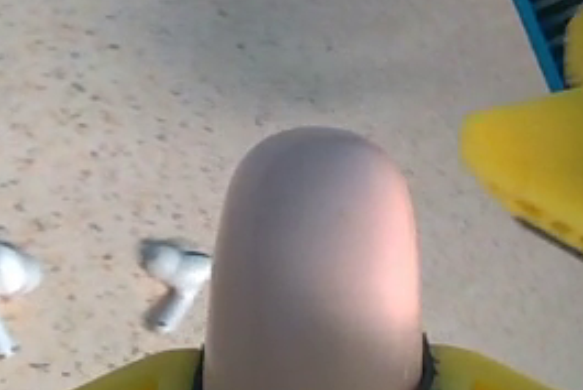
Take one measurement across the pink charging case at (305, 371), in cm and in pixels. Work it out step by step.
True size ≈ 2.0 cm
Opposite edges: (203, 371), (421, 371)
Size in pixels = 421 - 203 = 218 px
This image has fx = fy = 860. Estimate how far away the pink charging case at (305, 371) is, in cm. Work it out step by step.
Depth = focal length × true size / size in pixels = 860 × 2.0 / 218 = 7.9 cm
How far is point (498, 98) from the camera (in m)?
0.611
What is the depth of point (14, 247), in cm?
24.7
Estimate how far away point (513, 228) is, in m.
0.547
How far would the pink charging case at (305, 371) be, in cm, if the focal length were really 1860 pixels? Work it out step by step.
Depth = focal length × true size / size in pixels = 1860 × 2.0 / 218 = 17.1 cm
